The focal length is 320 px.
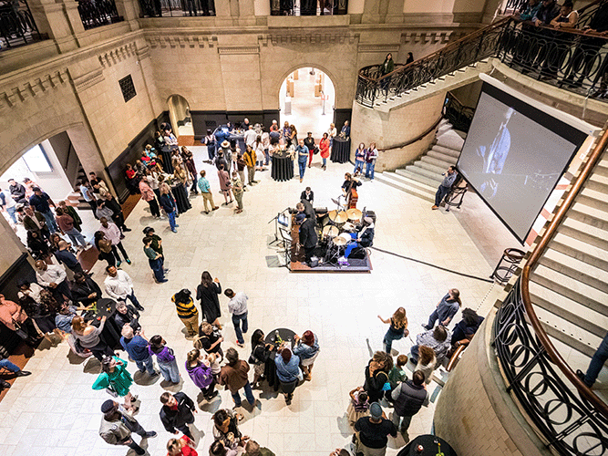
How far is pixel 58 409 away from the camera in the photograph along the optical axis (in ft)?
18.2

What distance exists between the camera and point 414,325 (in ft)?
23.5

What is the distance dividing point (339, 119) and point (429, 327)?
448 inches

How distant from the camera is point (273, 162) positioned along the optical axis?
478 inches

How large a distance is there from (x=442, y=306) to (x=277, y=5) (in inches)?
497

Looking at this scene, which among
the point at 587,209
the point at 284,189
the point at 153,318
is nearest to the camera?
the point at 587,209

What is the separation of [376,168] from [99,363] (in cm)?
1110

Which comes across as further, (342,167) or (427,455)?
(342,167)

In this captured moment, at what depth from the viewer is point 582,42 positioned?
6.56m

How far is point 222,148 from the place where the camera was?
475 inches

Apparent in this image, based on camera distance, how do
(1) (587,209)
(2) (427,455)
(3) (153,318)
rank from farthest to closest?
(3) (153,318) → (1) (587,209) → (2) (427,455)

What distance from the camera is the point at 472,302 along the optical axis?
7.80 metres

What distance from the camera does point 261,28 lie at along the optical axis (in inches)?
507

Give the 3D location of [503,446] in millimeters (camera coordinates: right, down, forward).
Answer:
(2202, 2422, 3729)

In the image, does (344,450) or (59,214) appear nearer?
(344,450)

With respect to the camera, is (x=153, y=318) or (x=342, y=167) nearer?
(x=153, y=318)

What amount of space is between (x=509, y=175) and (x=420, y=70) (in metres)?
5.18

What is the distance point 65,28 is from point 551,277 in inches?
490

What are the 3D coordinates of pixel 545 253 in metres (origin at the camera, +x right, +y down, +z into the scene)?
(3.89, 0.42, 5.48)

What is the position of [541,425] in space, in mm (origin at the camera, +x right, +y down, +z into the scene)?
(2385, 1996, 3423)

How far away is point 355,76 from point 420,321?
1101 cm

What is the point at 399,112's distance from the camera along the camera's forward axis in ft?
39.4

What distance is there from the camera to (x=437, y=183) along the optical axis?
12.1m
